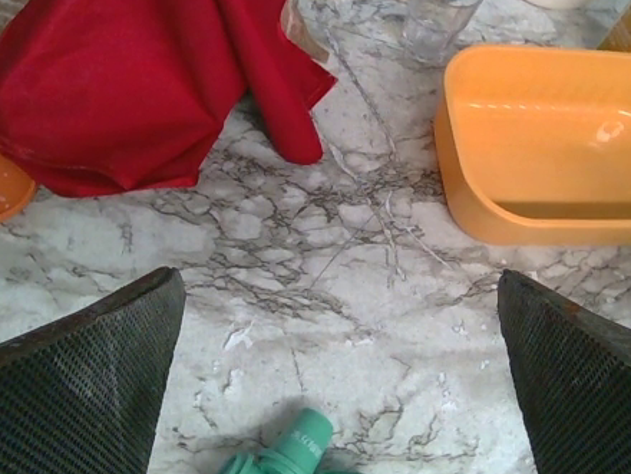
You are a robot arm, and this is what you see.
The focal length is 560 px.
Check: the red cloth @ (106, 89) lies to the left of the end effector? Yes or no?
yes

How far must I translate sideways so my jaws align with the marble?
right 0.5 cm

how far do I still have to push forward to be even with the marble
12.8 cm

